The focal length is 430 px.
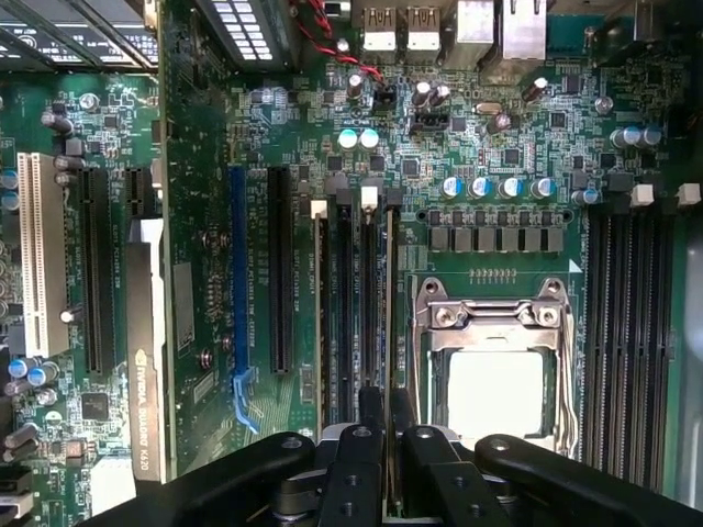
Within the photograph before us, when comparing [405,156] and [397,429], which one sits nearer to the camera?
[397,429]

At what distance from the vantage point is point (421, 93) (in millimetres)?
181

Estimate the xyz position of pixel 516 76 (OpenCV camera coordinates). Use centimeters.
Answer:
(7.0, -8.1, 18.1)

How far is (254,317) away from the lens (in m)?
0.196

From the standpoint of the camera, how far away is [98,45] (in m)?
0.167

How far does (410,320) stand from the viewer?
19.6 centimetres

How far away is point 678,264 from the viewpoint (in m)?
0.198

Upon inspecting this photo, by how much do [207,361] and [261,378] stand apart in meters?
0.052

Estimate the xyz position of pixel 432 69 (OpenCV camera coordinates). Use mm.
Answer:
(36, -88, 190)

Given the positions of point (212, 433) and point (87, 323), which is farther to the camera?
point (87, 323)

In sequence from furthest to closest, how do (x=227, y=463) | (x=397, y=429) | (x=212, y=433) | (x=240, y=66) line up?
(x=240, y=66) → (x=212, y=433) → (x=397, y=429) → (x=227, y=463)

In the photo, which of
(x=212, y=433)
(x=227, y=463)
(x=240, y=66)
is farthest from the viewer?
(x=240, y=66)

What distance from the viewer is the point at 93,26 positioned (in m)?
0.152

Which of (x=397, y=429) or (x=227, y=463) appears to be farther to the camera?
(x=397, y=429)

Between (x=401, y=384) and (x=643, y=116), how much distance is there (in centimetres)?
16.4

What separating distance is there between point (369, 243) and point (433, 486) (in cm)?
12.0

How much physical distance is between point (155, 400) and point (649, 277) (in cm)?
21.0

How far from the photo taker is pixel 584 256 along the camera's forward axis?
19.7cm

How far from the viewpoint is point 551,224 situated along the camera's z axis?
19.5cm

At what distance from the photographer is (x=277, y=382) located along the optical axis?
198mm

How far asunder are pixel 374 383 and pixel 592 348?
100 mm

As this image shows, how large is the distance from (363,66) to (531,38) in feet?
0.211

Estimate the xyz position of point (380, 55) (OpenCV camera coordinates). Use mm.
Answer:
(12, -89, 180)
